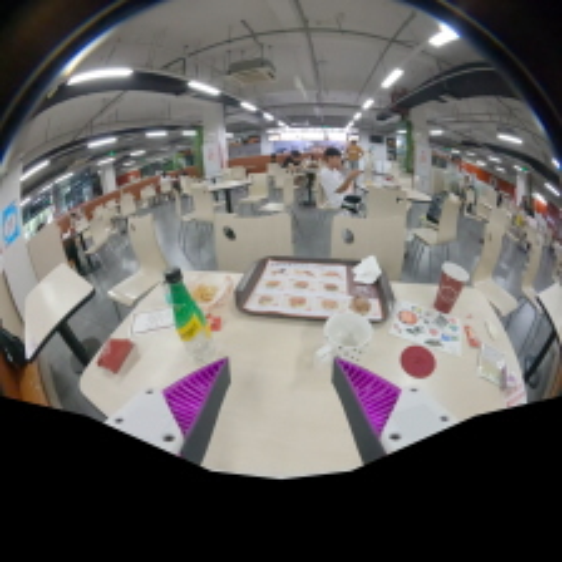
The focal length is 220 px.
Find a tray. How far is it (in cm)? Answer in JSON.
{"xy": [312, 287], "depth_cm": 64.1}
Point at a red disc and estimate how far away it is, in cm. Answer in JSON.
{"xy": [417, 362], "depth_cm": 38.7}
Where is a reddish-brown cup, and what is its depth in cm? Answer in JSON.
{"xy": [452, 287], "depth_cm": 45.1}
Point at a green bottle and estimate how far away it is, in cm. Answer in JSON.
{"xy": [181, 307], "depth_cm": 35.0}
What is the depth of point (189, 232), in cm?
343.4
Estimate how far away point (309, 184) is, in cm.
417.9
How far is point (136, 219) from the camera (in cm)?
125.6
